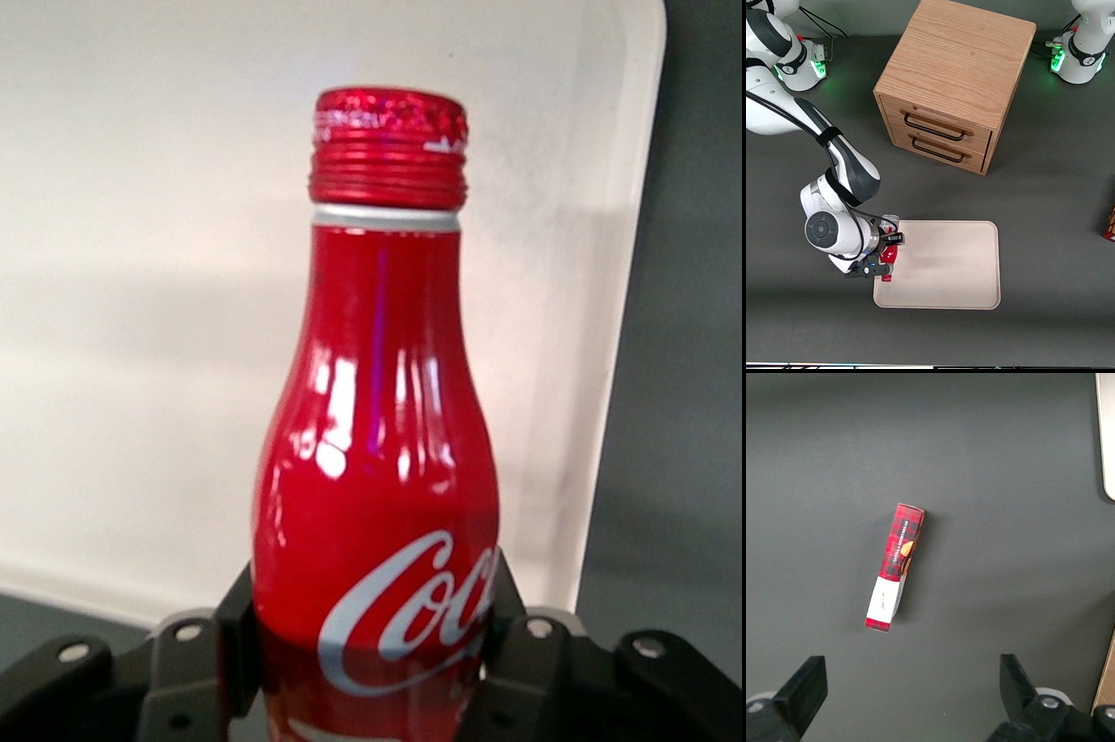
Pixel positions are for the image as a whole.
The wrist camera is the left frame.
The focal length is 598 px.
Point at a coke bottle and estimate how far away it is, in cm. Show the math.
Pixel: (378, 449)
Endpoints: (275, 414), (483, 414)
Size in the image = 483 - 275 = 208 px
Real size: about 3.9 cm
Distance = focal length * real size / size in the image = 598 * 3.9 / 208 = 11.2 cm
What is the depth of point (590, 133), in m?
0.194
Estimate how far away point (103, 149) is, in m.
0.233
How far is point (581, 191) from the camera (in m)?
0.198
